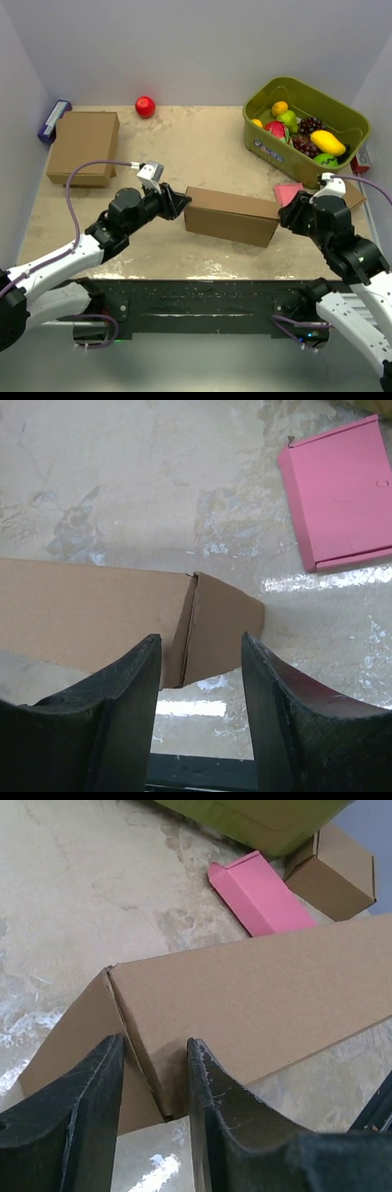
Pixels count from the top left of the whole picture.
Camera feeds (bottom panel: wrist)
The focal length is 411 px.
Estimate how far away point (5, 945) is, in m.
0.33
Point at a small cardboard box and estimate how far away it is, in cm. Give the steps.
Pixel: (338, 872)
Endpoints: (299, 847), (371, 904)
Size in the image = sqrt((371 - 299)^2 + (904 - 847)^2) = 92 px
True size: about 12.3 cm
Depth = focal length * true size / size in the image = 411 * 12.3 / 92 = 54.9 cm
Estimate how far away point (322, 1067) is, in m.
0.45
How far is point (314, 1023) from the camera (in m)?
0.18
